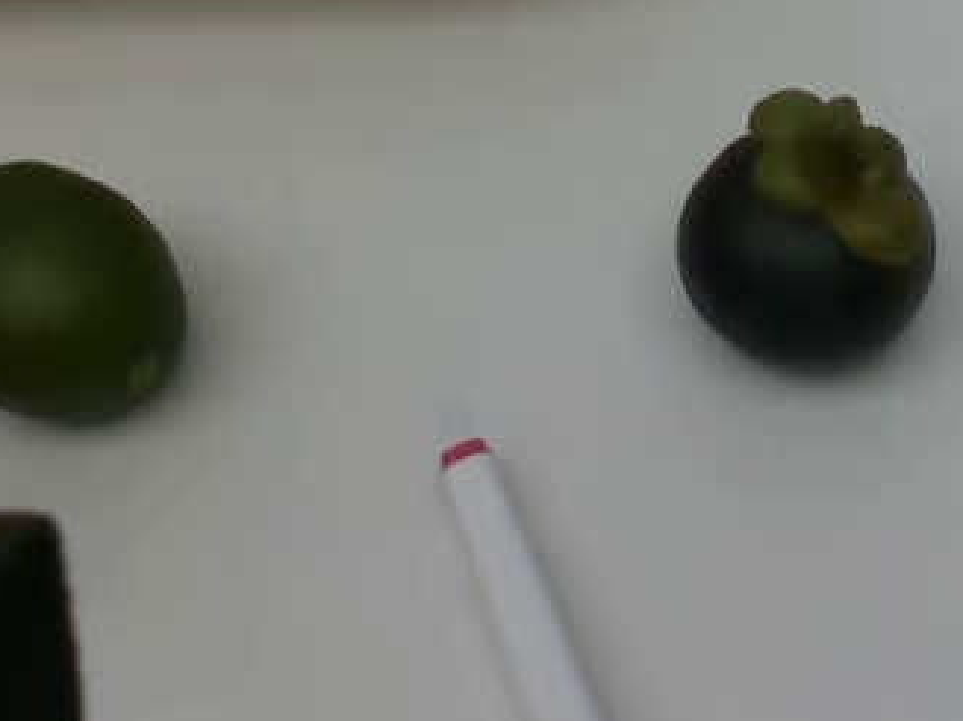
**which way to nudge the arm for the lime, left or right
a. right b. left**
b.

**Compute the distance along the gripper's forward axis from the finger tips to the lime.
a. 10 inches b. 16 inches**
a.

